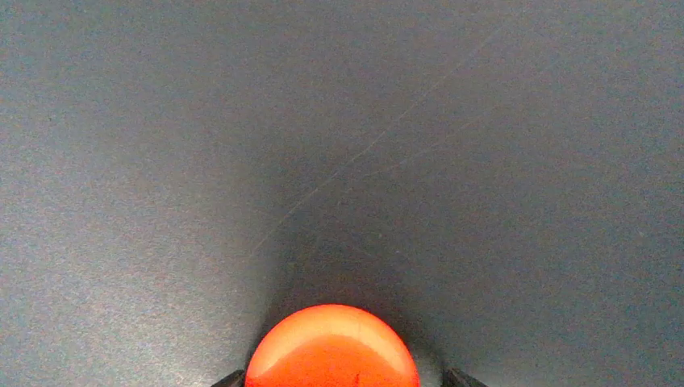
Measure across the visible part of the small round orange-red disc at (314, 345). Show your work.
Actual span ≈ 3.9 cm
Opposite edges: (259, 345), (404, 345)
Span in pixels = 404 − 259 = 145 px
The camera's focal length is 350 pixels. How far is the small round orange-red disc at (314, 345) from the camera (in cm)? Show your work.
Depth = focal length × actual span / span in pixels = 350 × 3.9 / 145 = 9.4 cm
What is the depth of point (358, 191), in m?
0.111
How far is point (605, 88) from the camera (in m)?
0.112
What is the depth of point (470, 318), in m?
0.109
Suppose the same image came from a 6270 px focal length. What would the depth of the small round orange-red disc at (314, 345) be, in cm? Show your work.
Depth = focal length × actual span / span in pixels = 6270 × 3.9 / 145 = 168.6 cm
